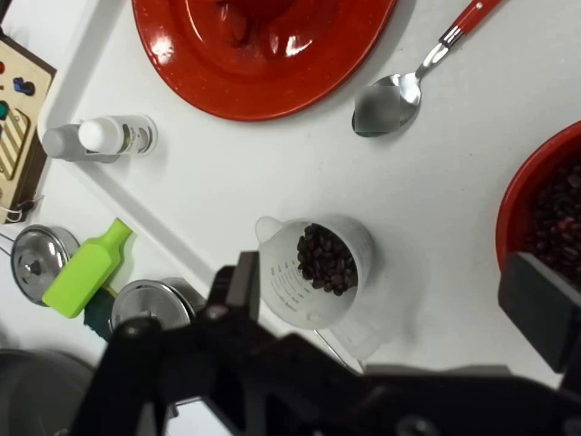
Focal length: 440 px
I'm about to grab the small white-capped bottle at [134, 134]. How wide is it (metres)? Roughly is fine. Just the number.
0.04

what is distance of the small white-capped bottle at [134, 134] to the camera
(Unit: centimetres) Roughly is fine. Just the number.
44

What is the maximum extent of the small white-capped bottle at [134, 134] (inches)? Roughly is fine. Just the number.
3

